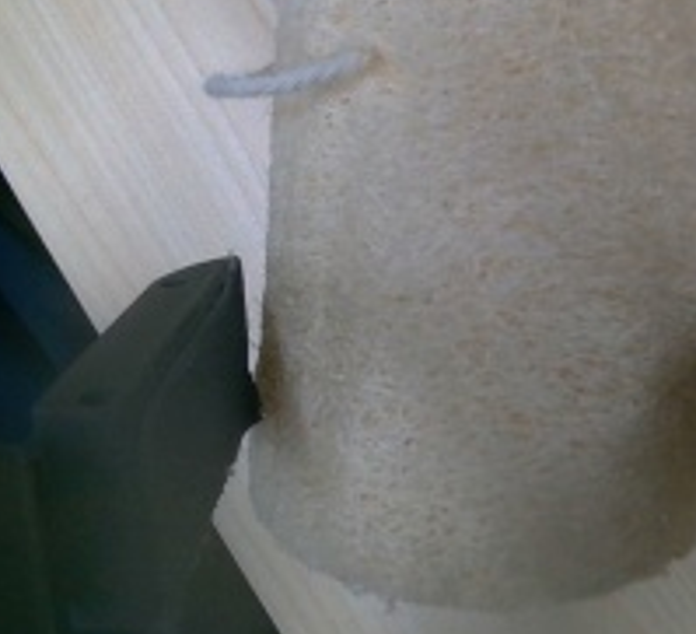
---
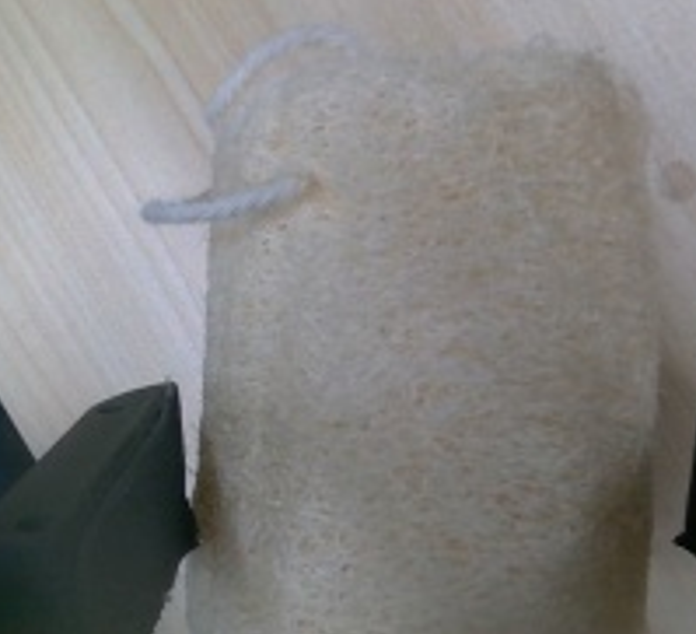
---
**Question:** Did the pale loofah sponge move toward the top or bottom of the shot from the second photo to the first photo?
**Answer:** Top

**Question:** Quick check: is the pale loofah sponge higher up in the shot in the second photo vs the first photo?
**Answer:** No

